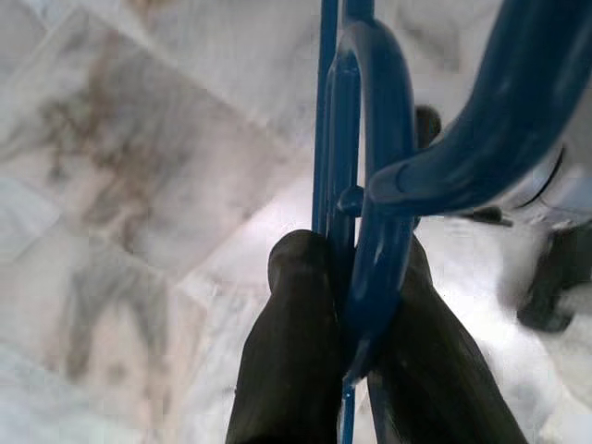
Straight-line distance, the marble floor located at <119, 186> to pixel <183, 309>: 0.240 meters.
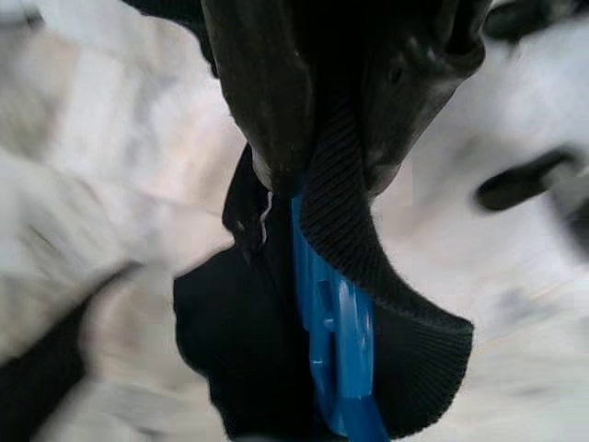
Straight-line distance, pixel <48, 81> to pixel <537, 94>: 1.035 meters.
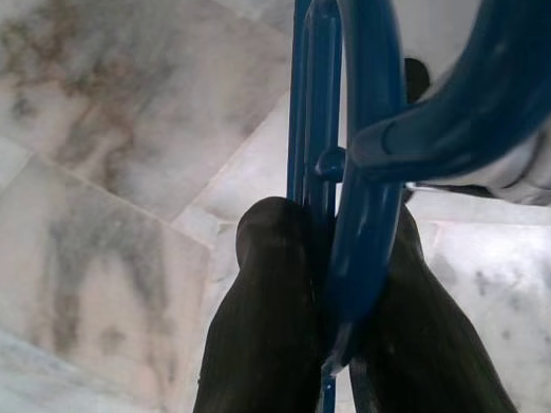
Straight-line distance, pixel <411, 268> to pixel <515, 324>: 0.659 meters.
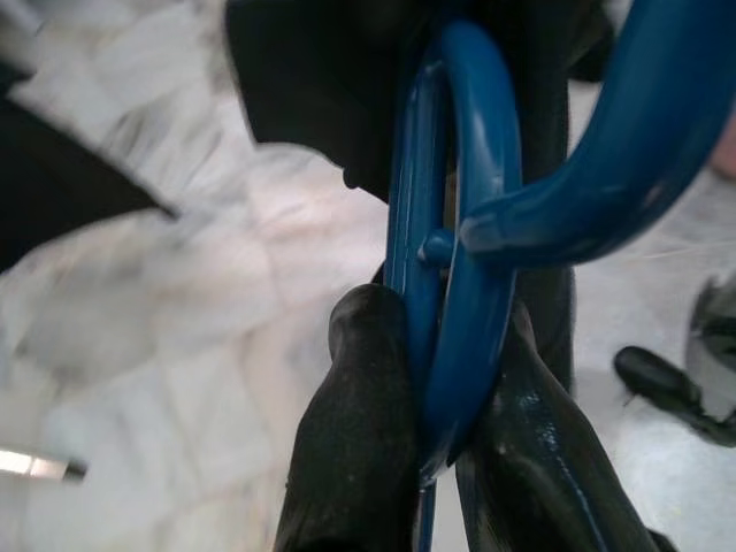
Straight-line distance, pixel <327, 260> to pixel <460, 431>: 0.841 meters.
